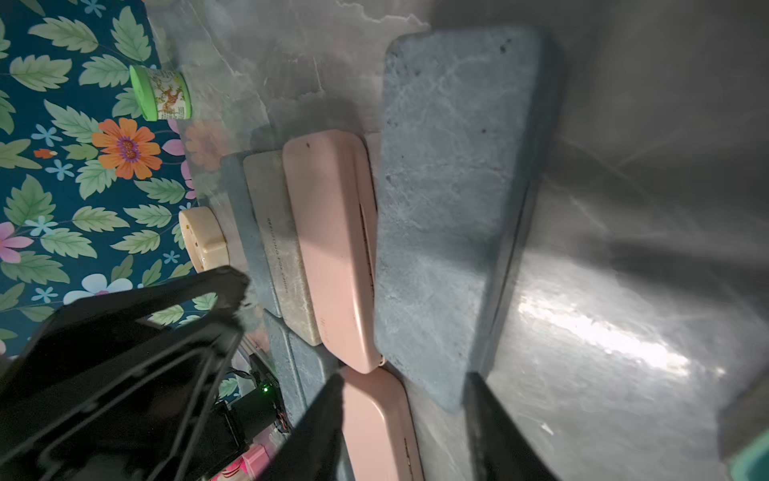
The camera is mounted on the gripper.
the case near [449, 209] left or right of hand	Right.
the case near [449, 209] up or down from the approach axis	Up.
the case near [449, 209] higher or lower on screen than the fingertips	Higher.
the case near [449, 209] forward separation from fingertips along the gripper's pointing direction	0.040 metres.
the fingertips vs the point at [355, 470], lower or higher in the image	Higher.
